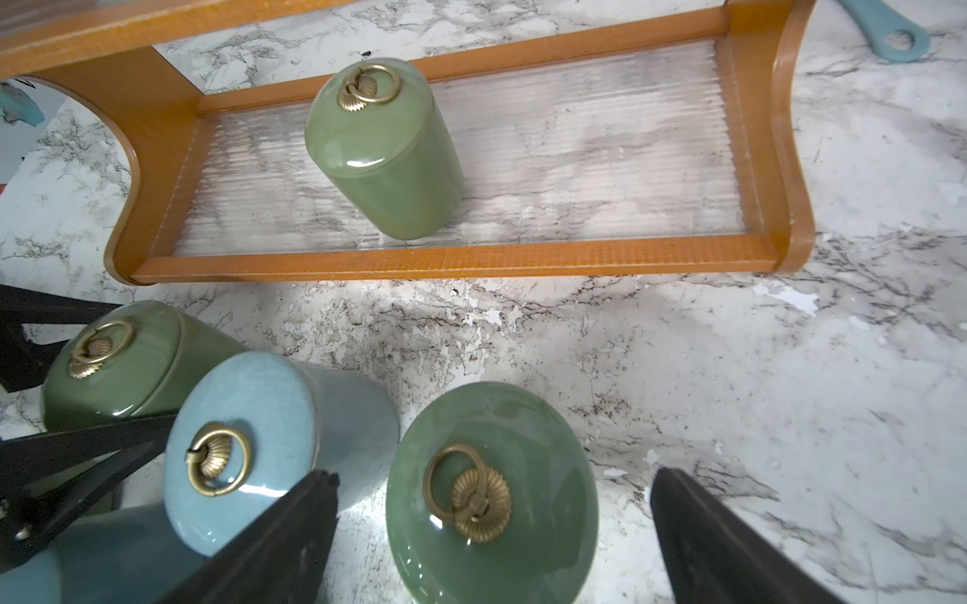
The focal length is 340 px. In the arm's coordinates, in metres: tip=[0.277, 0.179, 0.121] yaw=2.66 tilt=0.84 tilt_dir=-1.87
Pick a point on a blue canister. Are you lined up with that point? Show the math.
Blue canister: at (277, 418)
Spot straight below the gripper: (498, 485)
Gap right in the picture ≈ -0.092 m
Gap up in the picture ≈ 0.019 m
Picture right, in the arm's axes = (cos(yaw), sin(yaw)) = (cos(2.66), sin(2.66)) = (-0.886, 0.463)
Picture up, in the arm's axes = (-sin(yaw), cos(yaw)) = (-0.463, -0.886)
Move = gap right × picture right + gap up × picture up = -0.092 × (-0.886, 0.463) + 0.019 × (-0.463, -0.886) = (0.073, -0.059) m
New position = tip + move = (0.277, 0.179) + (0.073, -0.059) = (0.350, 0.120) m
Distance to move = √(0.073² + (-0.059)²) = 0.094 m
Lined up (within 0.02 m)? 0.094 ≥ 0.02, so no
